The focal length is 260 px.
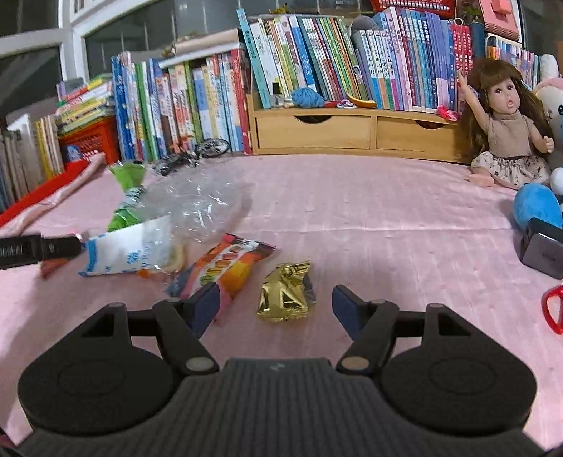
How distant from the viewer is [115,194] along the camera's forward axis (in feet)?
1.382

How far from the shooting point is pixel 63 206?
40.6cm

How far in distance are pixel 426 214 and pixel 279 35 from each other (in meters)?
0.470

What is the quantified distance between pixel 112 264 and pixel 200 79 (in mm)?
475

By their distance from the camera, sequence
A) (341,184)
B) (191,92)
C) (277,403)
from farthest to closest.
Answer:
(191,92), (341,184), (277,403)

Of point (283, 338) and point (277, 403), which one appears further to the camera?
point (283, 338)

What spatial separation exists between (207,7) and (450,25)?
703 millimetres

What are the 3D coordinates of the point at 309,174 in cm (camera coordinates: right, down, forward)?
(4.4, -8.4, 40.9)

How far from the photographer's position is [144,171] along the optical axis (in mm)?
315

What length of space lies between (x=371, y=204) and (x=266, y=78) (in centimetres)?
37.8

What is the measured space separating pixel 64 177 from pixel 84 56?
1.915 ft

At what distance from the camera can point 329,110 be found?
18.95 inches

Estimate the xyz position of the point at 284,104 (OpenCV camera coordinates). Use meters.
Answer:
(0.008, -0.262, 0.523)

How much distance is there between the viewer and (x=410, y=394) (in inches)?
1.71

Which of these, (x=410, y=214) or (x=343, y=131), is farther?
(x=343, y=131)

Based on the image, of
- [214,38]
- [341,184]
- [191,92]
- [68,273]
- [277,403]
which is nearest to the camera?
[277,403]

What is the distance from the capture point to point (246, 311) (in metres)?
0.191

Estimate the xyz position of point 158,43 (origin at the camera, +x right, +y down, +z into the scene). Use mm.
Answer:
(-427, -643, 688)

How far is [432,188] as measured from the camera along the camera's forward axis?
346 millimetres

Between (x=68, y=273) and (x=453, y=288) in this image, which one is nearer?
(x=453, y=288)

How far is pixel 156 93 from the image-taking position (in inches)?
20.66

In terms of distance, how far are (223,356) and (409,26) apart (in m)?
0.616

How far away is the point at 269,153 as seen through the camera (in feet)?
1.787
